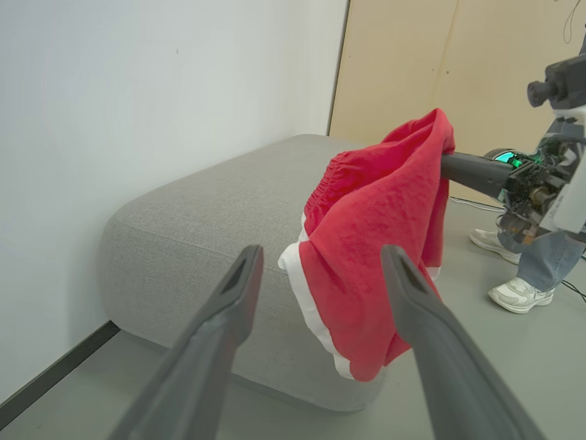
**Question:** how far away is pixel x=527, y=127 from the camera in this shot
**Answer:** 134.0 cm

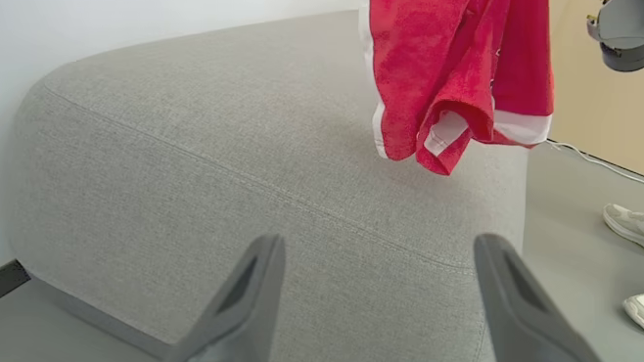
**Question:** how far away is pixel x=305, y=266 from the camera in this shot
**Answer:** 42.9 cm

